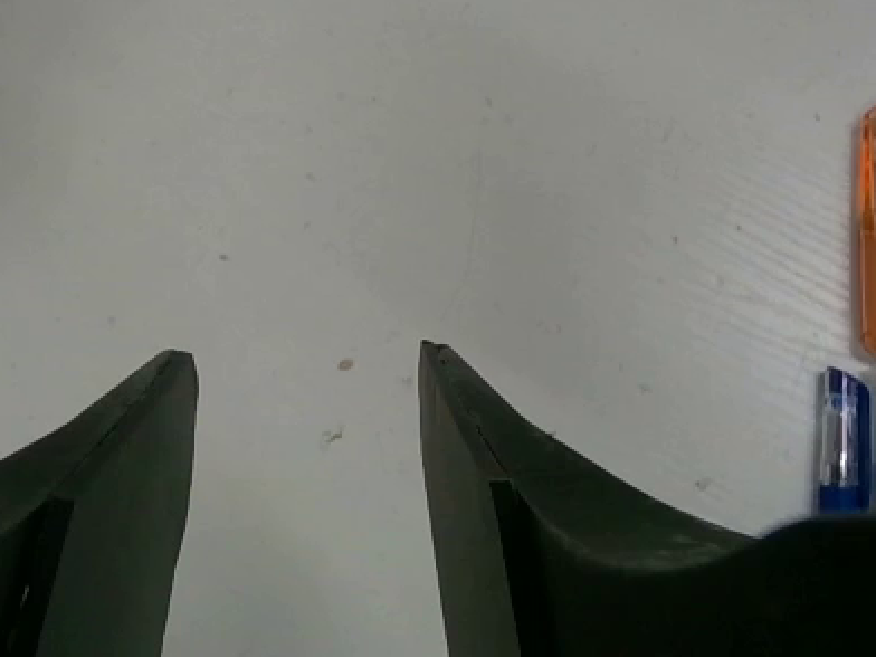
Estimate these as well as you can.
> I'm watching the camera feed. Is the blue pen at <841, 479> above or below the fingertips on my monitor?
below
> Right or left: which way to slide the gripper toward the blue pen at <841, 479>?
right
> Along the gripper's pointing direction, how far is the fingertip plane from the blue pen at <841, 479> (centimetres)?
about 3.6 centimetres
